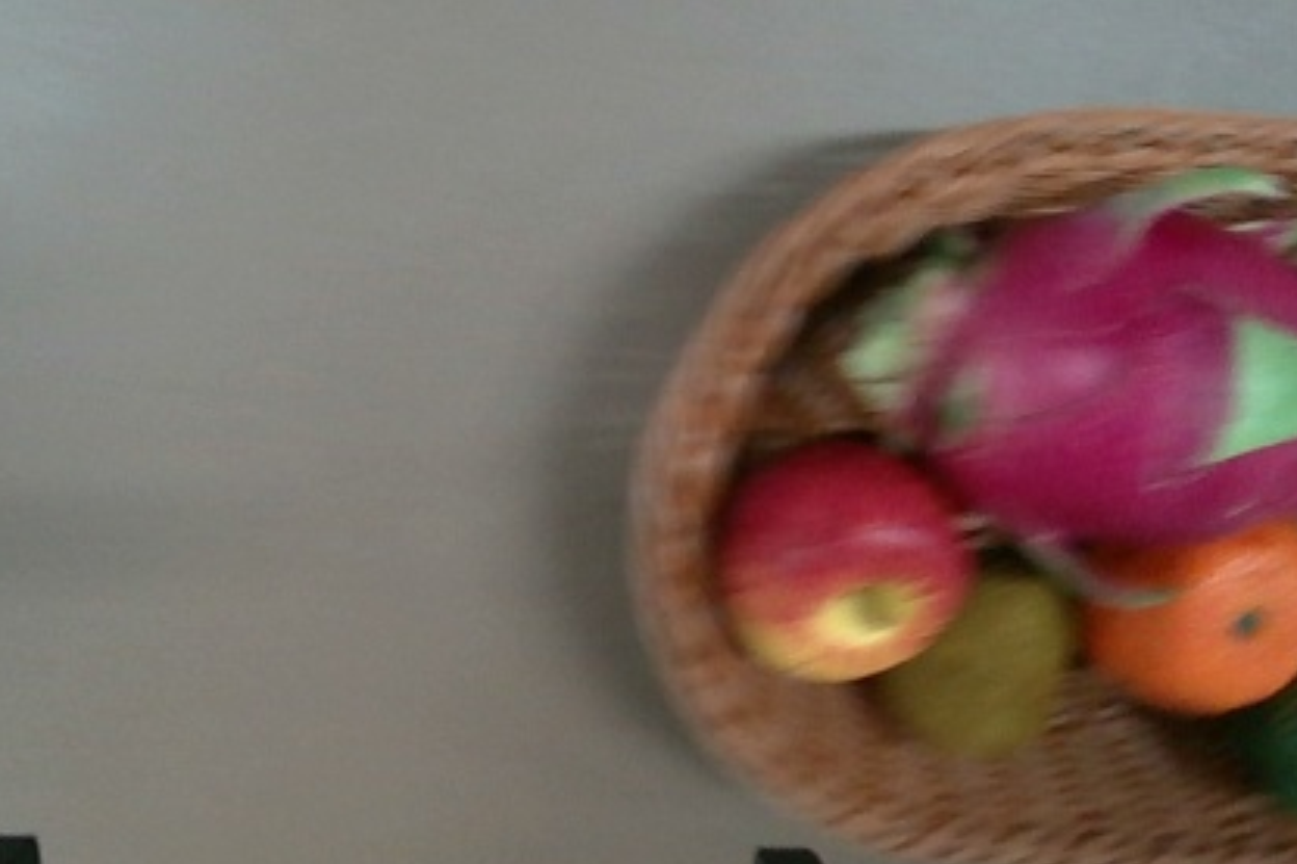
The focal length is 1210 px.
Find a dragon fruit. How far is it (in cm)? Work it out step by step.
Location: (1133, 375)
Endpoints: (1136, 195), (1169, 540)
Apparent size = √((1169 - 1136)² + (540 - 195)²) = 347 px
Real size ≈ 9.9 cm
Distance = focal length × real size / apparent size = 1210 × 9.9 / 347 = 34.5 cm
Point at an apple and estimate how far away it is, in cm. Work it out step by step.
Location: (843, 556)
Endpoints: (728, 608), (951, 511)
Apparent size = √((951 - 728)² + (608 - 511)²) = 243 px
Real size ≈ 7.4 cm
Distance = focal length × real size / apparent size = 1210 × 7.4 / 243 = 36.8 cm
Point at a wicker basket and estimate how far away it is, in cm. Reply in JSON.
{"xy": [1120, 796], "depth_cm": 41.4}
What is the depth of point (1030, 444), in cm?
34.1
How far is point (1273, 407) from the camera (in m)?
0.318
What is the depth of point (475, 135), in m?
0.405
